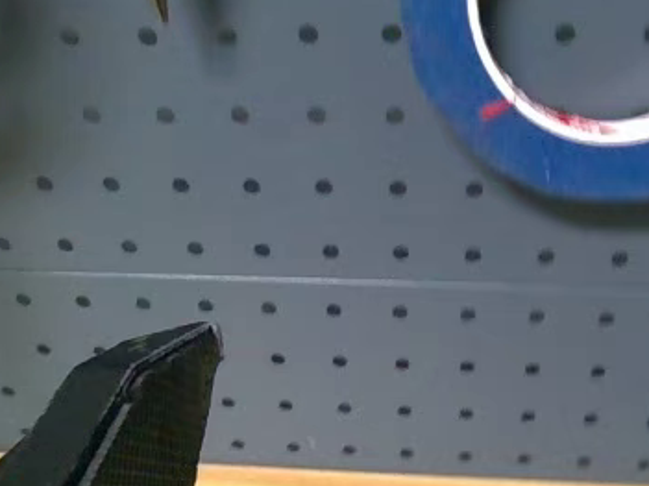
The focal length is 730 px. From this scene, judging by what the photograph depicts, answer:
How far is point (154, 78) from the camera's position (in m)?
0.23

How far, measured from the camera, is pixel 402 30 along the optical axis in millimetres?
211

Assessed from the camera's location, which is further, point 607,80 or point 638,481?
point 638,481

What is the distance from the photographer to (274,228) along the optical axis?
0.835ft

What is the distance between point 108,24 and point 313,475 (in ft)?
0.62

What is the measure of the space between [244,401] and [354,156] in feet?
0.40

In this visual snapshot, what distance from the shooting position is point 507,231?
0.24 metres

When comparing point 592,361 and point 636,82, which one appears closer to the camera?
point 636,82

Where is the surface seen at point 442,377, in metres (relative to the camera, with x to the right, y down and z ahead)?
(0.046, 0.053, 0.278)

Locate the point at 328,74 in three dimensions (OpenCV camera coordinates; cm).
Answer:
(0.2, -5.0, 22.2)

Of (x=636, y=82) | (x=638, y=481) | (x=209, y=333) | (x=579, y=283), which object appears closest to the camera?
(x=209, y=333)

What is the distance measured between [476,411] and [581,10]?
0.16 metres

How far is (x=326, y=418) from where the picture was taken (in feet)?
0.97

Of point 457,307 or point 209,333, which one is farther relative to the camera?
point 457,307

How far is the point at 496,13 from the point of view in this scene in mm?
202

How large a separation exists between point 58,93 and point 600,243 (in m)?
0.18

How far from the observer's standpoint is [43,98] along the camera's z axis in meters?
0.24

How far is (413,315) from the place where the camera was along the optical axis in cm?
26.5

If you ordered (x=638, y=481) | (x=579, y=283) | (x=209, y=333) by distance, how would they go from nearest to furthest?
1. (x=209, y=333)
2. (x=579, y=283)
3. (x=638, y=481)

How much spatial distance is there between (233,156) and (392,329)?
0.09 meters

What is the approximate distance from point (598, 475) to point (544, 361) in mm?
66

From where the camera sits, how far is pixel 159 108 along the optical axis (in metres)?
0.24

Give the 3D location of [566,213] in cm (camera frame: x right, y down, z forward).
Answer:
(7.9, -1.0, 23.2)
